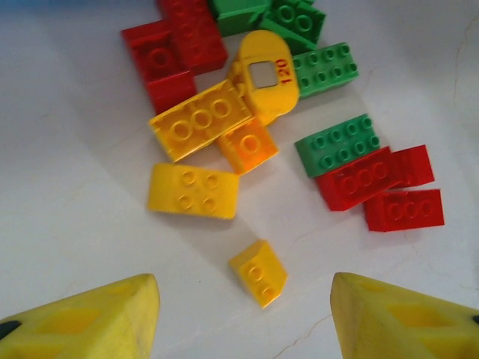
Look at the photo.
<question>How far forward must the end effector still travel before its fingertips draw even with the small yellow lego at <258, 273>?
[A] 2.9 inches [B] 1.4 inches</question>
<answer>A</answer>
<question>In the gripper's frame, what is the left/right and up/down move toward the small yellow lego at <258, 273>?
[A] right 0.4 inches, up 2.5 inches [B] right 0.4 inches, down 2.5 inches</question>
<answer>B</answer>
